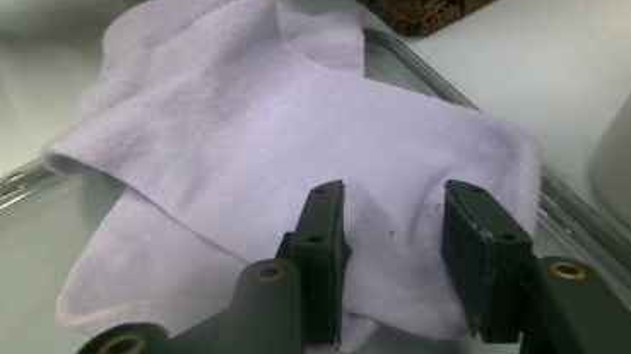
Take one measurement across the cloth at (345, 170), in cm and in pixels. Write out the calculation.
Physical size ≈ 13.7 cm
Endpoints: (47, 150), (538, 183)
Size in the image = √((538 − 47)² + (183 − 150)²) = 492 px
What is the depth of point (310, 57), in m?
0.149
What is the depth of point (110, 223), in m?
0.106
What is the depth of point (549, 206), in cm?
12.3
